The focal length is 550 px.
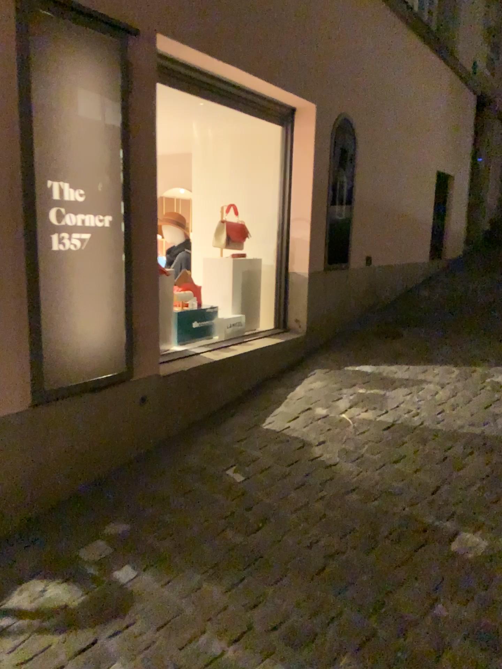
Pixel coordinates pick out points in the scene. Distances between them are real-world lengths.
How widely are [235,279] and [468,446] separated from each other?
1857mm

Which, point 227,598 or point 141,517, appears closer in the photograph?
point 227,598

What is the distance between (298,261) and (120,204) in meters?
1.68

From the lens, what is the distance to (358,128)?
164 inches

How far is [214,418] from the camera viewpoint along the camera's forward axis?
286 cm

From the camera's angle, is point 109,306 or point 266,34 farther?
point 266,34

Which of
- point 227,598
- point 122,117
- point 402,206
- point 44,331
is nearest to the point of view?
point 227,598

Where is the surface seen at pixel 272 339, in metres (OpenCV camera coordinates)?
(0.14, 0.08, 3.43)

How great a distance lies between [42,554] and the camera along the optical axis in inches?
73.5

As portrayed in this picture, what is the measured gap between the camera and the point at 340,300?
4.20 metres

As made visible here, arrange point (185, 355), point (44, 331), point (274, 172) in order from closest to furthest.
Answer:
point (44, 331) → point (185, 355) → point (274, 172)

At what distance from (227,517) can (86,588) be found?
546 mm

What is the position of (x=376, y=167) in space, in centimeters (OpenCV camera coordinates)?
(103, -130, 448)

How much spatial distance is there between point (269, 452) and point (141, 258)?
103 centimetres

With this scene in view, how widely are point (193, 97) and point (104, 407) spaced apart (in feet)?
5.73

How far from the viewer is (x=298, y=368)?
354 cm

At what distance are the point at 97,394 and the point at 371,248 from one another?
2.95m

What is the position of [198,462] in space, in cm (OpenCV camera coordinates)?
(-22, 59, 242)

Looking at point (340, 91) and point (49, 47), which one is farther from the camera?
point (340, 91)

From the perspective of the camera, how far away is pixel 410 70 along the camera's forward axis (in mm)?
4879

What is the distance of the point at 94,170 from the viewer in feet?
6.95

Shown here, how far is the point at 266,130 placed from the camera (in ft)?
12.3

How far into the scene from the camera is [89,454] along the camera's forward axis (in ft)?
7.46
